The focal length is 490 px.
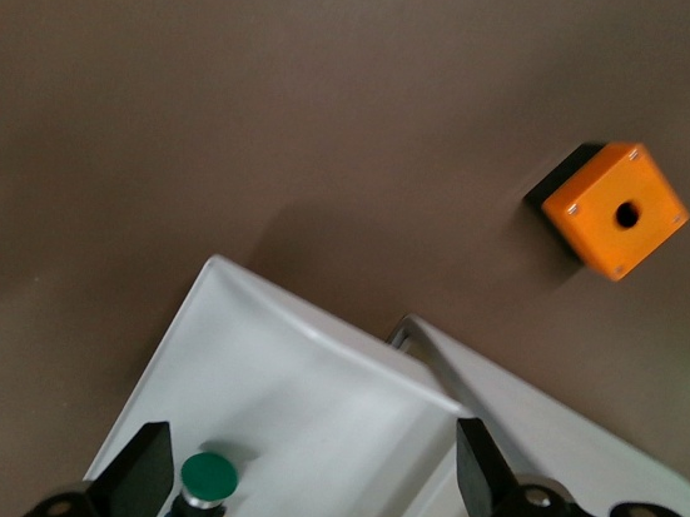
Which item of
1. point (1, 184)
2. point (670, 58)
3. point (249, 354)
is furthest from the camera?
point (670, 58)

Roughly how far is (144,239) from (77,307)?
3.06 inches

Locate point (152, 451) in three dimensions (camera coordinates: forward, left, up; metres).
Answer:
(0.135, 0.054, -0.054)

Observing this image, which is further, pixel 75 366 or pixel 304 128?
pixel 75 366

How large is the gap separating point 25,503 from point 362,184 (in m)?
0.400

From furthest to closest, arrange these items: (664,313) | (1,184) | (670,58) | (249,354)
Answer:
(664,313) > (670,58) > (1,184) > (249,354)

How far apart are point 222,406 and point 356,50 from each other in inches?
10.79

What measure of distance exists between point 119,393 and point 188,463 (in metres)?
0.124

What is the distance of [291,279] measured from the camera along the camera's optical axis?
40.0 cm

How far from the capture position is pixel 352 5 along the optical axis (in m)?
0.351

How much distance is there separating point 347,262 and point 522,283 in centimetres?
15.9

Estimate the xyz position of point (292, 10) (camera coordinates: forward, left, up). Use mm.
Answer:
(346, 38, 180)

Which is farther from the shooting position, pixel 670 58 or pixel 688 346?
pixel 688 346

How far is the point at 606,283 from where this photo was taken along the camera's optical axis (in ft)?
1.452

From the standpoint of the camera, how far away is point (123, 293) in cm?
38.4

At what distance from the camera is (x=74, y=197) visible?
0.360 metres

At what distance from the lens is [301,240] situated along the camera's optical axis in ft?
1.290

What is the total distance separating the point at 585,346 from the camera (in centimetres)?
45.7

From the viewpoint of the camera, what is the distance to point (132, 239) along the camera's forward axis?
0.374m

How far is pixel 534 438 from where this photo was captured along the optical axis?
268 millimetres

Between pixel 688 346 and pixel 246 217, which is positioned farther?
pixel 688 346

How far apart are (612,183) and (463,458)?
0.943ft

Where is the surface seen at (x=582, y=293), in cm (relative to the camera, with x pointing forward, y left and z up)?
(44.1, -21.8, -3.2)
